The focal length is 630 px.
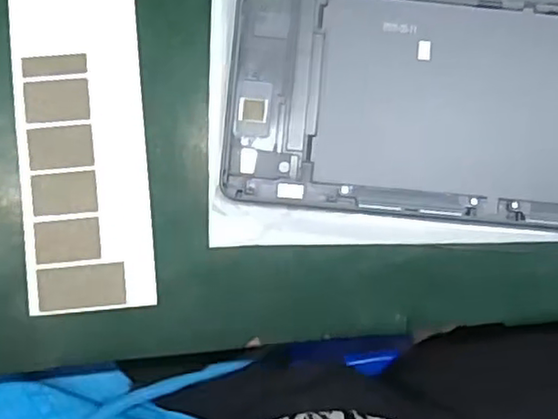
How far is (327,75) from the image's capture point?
0.300 metres

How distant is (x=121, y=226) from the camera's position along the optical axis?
0.299 m

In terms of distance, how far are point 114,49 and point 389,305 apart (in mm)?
177

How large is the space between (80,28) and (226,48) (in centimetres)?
7.0

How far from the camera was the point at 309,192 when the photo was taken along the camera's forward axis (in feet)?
0.972

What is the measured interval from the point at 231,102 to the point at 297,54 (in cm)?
3.9

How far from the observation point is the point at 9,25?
0.300 meters

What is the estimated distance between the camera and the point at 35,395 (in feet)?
1.255

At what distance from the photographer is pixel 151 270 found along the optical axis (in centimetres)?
29.8

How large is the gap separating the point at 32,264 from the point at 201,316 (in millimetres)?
81

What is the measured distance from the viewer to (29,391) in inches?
15.11

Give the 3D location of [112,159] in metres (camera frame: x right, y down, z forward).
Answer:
(-0.078, -0.023, 0.299)

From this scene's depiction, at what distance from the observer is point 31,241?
29.8 cm

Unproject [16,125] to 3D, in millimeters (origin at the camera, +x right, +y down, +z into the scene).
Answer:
(-122, -39, 299)

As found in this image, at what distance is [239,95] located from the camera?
0.297 m

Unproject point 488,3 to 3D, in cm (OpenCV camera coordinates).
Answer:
(10.1, -9.9, 29.9)

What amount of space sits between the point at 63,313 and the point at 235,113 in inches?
4.77

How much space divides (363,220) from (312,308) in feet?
0.159
